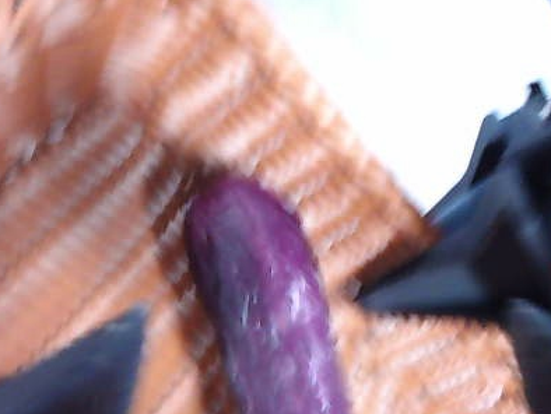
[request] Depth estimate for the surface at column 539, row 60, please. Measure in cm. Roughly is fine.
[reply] 63
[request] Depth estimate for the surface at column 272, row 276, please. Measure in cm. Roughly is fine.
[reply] 22
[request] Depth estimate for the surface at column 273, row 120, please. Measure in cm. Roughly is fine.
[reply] 25
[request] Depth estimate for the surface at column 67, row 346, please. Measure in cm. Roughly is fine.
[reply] 10
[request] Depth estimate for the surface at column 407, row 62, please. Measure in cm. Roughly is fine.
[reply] 51
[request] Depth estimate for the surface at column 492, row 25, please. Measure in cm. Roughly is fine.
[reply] 60
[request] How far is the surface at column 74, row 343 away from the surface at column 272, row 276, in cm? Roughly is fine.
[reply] 12
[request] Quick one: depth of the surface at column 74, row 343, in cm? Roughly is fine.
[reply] 11
